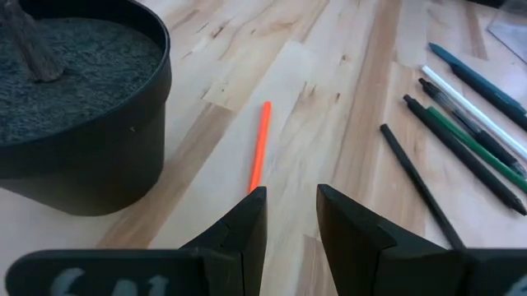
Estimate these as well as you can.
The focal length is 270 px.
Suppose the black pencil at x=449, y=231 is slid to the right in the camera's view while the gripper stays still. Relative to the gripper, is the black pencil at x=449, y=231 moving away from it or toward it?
Away from it

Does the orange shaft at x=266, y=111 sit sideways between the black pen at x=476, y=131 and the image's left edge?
Yes

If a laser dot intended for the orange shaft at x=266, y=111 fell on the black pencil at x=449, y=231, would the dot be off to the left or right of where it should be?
Right

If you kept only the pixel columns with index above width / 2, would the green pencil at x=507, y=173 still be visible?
Yes

